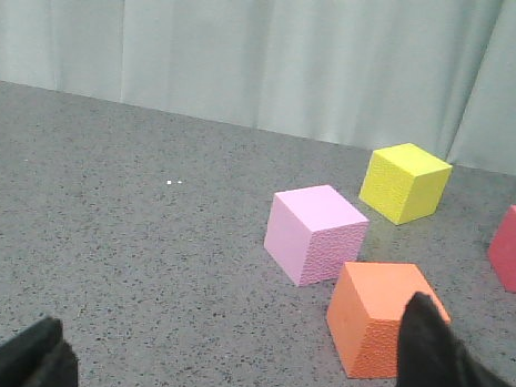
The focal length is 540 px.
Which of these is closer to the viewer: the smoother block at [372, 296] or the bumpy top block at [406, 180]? Pretty sure it's the smoother block.
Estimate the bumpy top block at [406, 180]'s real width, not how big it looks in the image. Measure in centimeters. The bumpy top block at [406, 180]: about 8.3 centimeters.
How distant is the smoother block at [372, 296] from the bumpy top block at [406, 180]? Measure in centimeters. I'd say 21.3 centimeters.
